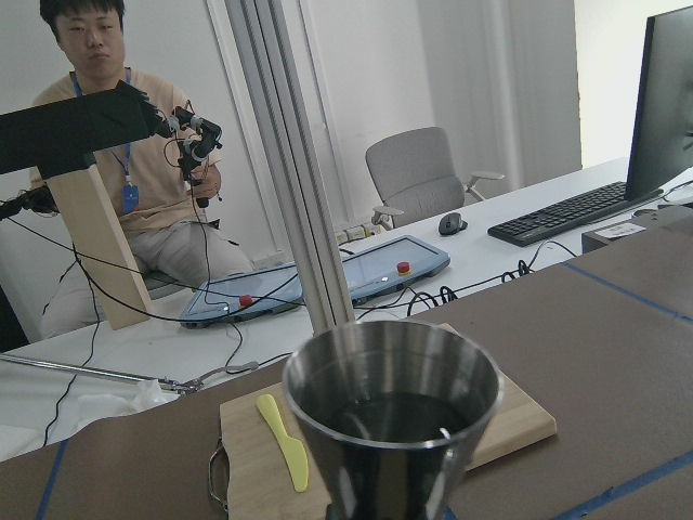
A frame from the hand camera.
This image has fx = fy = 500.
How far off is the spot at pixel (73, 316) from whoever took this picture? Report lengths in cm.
Roughly 137.3 cm.

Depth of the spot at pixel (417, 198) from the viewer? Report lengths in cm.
About 231.0 cm.

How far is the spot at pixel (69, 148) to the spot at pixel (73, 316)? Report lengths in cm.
About 49.5 cm.

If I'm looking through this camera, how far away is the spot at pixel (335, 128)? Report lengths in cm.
261.9 cm.

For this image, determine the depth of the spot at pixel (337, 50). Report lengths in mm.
Somewhere near 2512 mm.

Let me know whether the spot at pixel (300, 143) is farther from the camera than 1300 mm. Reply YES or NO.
NO

